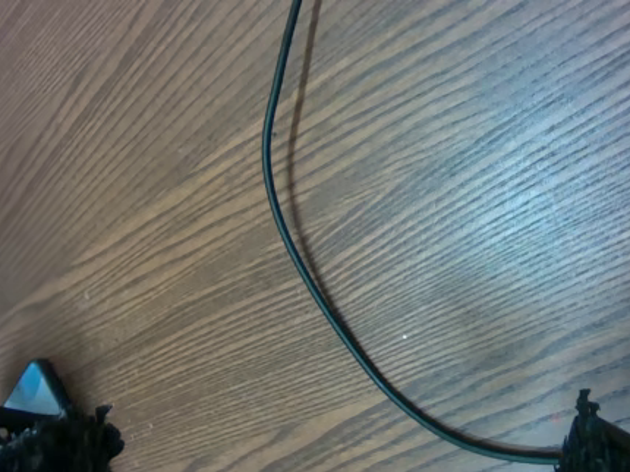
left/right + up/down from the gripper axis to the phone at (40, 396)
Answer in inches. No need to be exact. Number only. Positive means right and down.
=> [-9, 7]
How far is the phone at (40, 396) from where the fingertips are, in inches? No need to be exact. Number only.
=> 14
